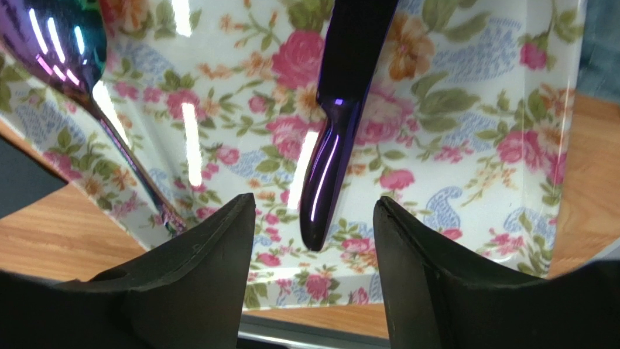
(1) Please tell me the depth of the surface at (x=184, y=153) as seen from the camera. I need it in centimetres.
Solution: 18.0
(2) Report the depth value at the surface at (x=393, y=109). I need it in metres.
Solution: 0.149
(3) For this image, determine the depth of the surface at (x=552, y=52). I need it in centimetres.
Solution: 11.7
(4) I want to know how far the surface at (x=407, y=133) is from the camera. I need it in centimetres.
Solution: 15.8
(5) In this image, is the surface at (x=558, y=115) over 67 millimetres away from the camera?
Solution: yep
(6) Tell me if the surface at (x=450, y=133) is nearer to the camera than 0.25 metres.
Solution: yep
